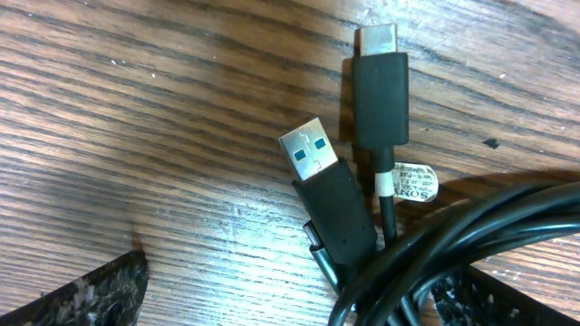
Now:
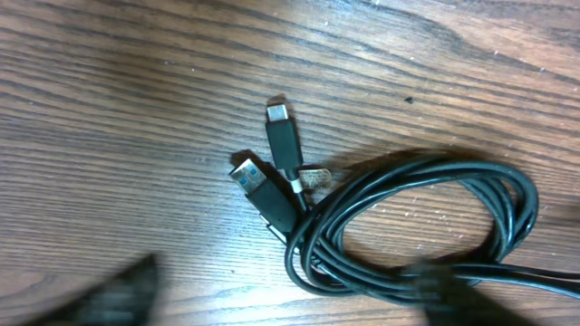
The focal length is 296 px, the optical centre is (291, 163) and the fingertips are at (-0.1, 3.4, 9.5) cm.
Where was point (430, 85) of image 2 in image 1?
[529, 121]
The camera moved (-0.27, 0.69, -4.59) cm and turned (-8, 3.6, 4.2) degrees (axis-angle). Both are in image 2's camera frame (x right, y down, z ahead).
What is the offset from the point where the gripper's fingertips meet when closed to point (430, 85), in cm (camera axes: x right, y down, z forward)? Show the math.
In image 1: (529, 121)
Lens distortion: small
Without the rotation = (529, 121) rotated by (8, -3.6, -4.2) degrees = (502, 64)
Parallax in x = 502 - 430 = 72 px
Pixels from centre = 502 - 291 = 211 px
Depth = (focal length * move right - pixels from centre * move ahead) / parallax = (296 * (-0.27) - 211 * (-4.59)) / 72 = (-79.92 - (-968.49)) / 72 = 888.57 / 72 = 12.3 cm
Right of the camera = (x - centre x) * depth / focal length = (430 - 291) * 12.3 / 296 = 5.8 cm
Down from the camera = (y - centre y) * depth / focal length = (85 - 163) * 12.3 / 296 = -3.2 cm
From the fingertips = (right, down, depth) - fingertips = (5.8, -3.2, 12.3) - (-0.1, 3.4, 9.5) = (5.9, -6.6, 2.8) cm
Is that point where the fingertips would close? no
